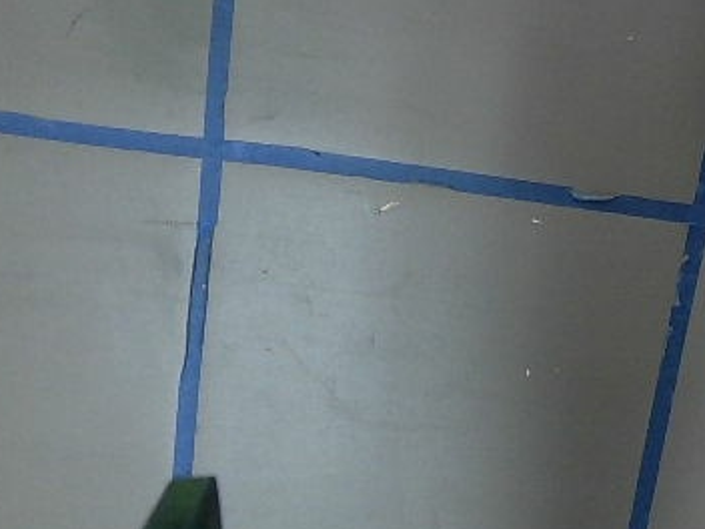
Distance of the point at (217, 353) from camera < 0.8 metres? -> yep
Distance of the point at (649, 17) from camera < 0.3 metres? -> nope
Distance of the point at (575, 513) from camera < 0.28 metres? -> nope
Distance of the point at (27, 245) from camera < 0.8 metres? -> yep
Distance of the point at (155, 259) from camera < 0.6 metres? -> yep
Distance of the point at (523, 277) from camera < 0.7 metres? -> yep
